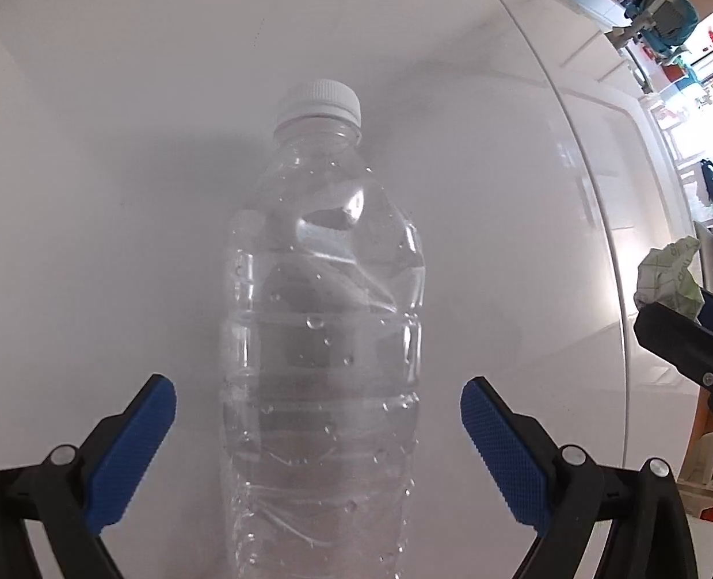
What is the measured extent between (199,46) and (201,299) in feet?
0.45

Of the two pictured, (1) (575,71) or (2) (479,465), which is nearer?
(2) (479,465)

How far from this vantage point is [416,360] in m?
0.15

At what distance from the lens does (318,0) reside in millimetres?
167

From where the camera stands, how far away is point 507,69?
0.20 metres

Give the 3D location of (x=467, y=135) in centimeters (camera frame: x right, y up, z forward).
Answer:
(6.3, 8.4, 17.7)

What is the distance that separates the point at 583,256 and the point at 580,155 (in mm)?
78

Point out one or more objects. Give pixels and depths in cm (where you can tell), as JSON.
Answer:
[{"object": "worktop", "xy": [94, 142], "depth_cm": 12.4}, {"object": "clear plastic bottle", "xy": [321, 372]}]

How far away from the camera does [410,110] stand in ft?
0.55

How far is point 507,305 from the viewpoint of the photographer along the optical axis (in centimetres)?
16.9

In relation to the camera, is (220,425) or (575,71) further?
(575,71)

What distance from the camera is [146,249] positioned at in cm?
12.7

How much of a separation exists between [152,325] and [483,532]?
19.7 centimetres

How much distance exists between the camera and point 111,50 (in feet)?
0.42

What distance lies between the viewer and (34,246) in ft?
0.37

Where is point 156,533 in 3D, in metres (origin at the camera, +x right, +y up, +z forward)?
(-0.086, -0.112, 0.112)

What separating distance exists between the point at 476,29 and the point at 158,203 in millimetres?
245

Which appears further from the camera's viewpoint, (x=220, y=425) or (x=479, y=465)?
(x=479, y=465)
